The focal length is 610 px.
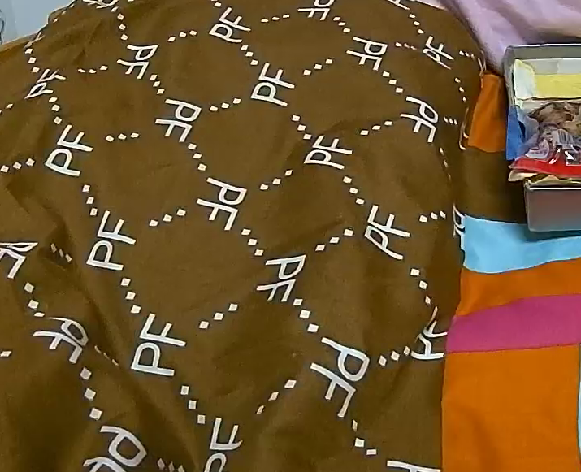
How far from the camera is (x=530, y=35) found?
0.528m

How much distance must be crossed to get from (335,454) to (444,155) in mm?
218

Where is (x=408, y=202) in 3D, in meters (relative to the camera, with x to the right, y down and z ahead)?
(0.070, -0.020, 0.357)

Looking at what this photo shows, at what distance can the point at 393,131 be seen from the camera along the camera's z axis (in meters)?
0.384

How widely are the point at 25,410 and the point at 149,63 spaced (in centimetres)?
27.2

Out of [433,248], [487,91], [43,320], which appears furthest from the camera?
[487,91]

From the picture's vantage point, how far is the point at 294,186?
0.371m

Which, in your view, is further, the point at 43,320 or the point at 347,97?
the point at 347,97

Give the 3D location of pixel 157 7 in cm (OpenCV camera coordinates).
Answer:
(-11.1, -18.1, 44.8)

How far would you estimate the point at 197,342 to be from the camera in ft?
1.015

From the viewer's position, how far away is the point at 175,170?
1.216ft

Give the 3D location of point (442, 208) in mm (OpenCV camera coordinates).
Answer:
(93, -18, 365)

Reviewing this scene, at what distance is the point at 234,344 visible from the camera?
0.303 meters

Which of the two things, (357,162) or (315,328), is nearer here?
(315,328)

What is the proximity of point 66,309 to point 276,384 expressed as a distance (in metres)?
0.112

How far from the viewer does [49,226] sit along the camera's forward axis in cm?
32.5

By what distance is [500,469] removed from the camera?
0.253m

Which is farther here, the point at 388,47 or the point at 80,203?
the point at 388,47

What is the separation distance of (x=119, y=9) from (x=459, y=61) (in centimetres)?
27.3

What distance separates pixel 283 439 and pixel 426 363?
97 mm

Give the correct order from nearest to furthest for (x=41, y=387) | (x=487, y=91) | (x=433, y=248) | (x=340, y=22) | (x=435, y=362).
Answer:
(x=41, y=387) < (x=435, y=362) < (x=433, y=248) < (x=340, y=22) < (x=487, y=91)

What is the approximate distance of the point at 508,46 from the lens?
20.61 inches

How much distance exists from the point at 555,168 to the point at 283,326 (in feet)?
0.639
